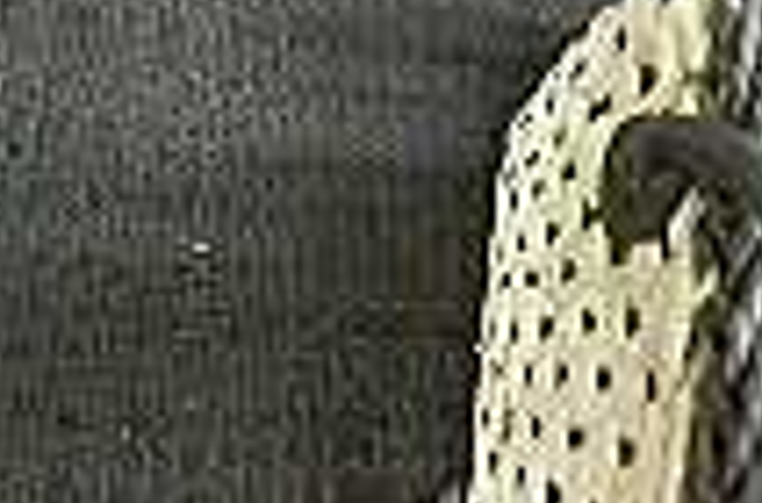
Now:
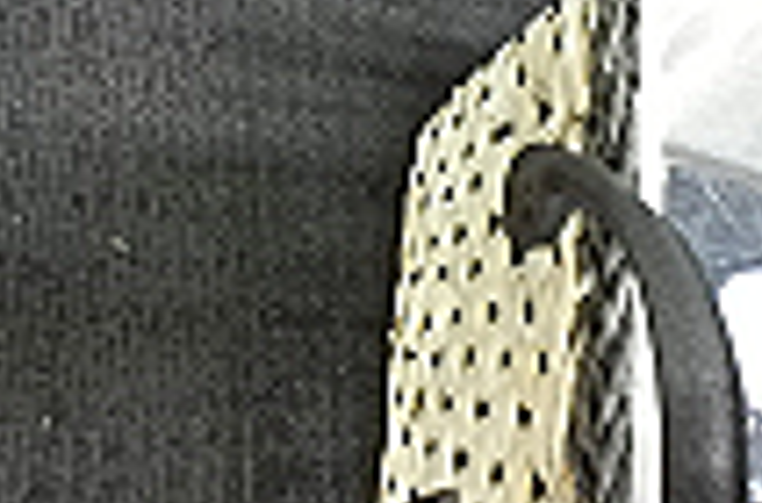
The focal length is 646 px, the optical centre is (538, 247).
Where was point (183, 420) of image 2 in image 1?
[262, 434]
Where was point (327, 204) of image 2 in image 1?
[412, 203]
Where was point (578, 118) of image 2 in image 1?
[694, 76]
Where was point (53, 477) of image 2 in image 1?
[132, 491]
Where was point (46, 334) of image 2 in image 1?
[128, 340]
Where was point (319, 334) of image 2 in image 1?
[404, 343]
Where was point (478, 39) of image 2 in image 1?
[574, 22]
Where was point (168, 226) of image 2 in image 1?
[249, 227]
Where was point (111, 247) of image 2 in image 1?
[191, 248]
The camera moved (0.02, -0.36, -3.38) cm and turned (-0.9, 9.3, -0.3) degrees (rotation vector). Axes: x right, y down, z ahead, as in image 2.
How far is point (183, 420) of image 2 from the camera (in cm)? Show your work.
Same point in image 1: (262, 434)
Lens distortion: small
Without the rotation = (262, 434) rotated by (0.9, -9.3, 0.3) degrees = (128, 437)
Disparity in x = 128 - 183 = -55 px
Pixels from centre = 128 - 538 = -410 px
Depth = (focal length × move right - pixels from centre × move ahead) / disparity = (646 × 0.02 - (-410) × (-3.38)) / (-55) = (12.92 - 1385.8) / (-55) = -1372.88 / (-55) = 25.0 cm
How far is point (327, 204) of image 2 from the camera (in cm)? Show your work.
Same point in image 1: (412, 203)
Lens distortion: small
Without the rotation = (412, 203) rotated by (0.9, -9.3, 0.3) degrees = (299, 189)
Disparity in x = 299 - 327 = -28 px
Pixels from centre = 299 - 538 = -239 px
Depth = (focal length × move right - pixels from centre × move ahead) / disparity = (646 × 0.02 - (-239) × (-3.38)) / (-28) = (12.92 - 807.82) / (-28) = -794.9 / (-28) = 28.4 cm
